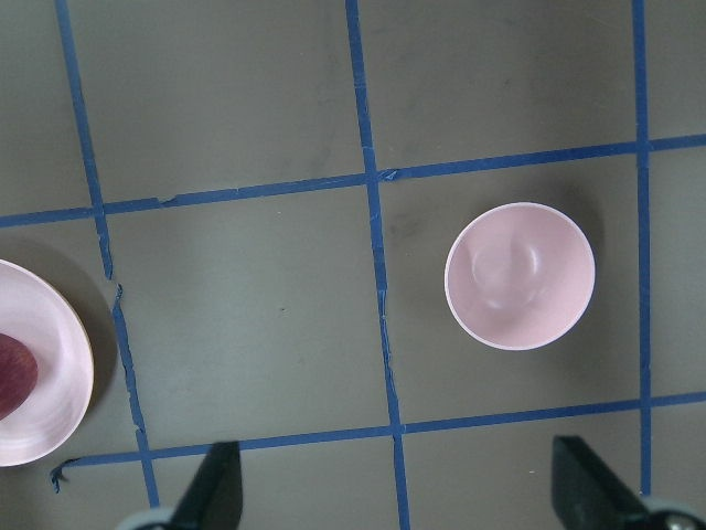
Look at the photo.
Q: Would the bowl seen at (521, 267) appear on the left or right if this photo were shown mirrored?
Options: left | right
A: left
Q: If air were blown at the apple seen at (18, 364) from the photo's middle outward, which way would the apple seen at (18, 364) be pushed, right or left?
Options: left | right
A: left
